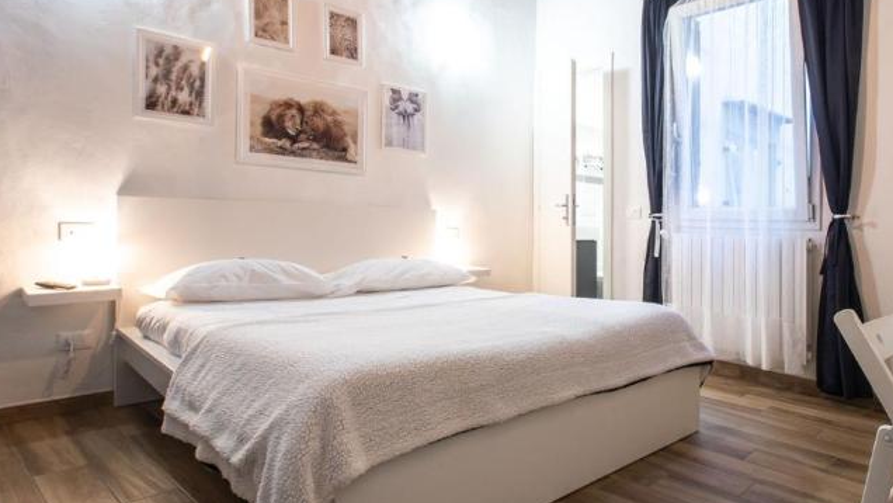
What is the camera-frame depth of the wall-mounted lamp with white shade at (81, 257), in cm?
279.5
